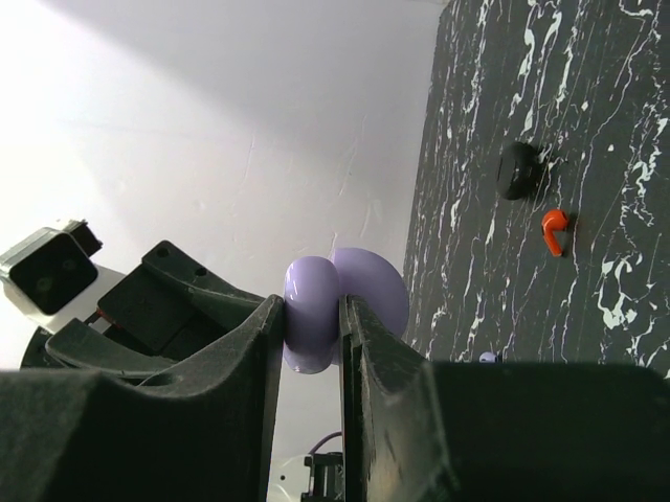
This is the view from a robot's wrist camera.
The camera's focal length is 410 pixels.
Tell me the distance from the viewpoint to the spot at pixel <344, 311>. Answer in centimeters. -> The spot at pixel <344, 311> has a depth from the camera of 12.7 cm.
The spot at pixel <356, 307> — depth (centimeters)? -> From the lens, the spot at pixel <356, 307> is about 12.3 cm away.
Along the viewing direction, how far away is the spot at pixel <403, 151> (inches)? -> From where the picture was taken, the spot at pixel <403, 151> is about 31.5 in away.
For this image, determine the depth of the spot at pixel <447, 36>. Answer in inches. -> The spot at pixel <447, 36> has a depth from the camera of 26.4 in.
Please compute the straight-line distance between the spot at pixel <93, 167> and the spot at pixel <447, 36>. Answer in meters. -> Measured in 3D, the distance from the spot at pixel <93, 167> to the spot at pixel <447, 36> is 0.680 m.
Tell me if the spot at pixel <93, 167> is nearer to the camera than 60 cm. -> no
